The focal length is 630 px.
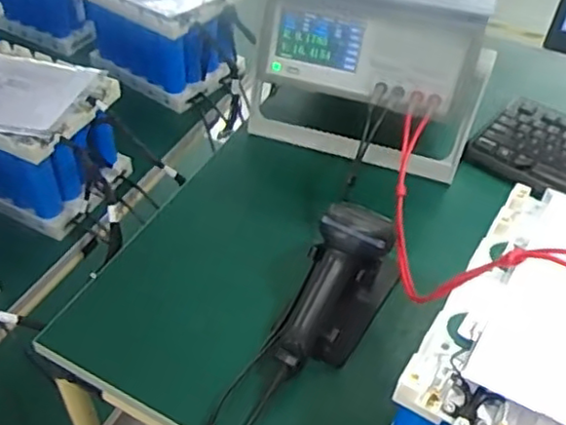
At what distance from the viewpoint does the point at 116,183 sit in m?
0.967

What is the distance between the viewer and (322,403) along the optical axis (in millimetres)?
585

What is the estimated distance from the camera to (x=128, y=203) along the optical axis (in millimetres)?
985

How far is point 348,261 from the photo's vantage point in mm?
576

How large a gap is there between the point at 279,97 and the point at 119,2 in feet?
1.146

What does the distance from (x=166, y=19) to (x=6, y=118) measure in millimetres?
302

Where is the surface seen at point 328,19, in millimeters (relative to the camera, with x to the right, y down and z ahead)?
(49, -213, 720)

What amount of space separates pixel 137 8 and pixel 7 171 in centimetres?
36.2

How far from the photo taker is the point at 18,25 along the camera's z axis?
1224mm

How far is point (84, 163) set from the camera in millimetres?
876

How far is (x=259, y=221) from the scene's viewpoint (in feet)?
2.736

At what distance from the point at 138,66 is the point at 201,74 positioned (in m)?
0.117

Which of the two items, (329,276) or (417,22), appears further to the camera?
(417,22)

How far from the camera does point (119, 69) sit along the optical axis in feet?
3.811

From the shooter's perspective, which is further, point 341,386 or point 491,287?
point 341,386

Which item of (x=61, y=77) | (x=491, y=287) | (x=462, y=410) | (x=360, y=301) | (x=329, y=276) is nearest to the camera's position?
(x=462, y=410)

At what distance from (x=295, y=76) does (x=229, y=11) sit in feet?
1.268

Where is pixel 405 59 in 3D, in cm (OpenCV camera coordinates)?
(13.1, -16.3, 70.8)

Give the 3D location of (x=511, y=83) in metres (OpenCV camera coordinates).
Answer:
(0.323, -0.182, 0.947)

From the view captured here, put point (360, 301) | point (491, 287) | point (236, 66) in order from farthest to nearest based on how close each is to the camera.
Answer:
point (236, 66) > point (360, 301) > point (491, 287)

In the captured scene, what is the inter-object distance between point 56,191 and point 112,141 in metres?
0.114

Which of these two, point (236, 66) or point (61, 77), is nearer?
point (61, 77)

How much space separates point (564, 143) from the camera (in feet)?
2.689
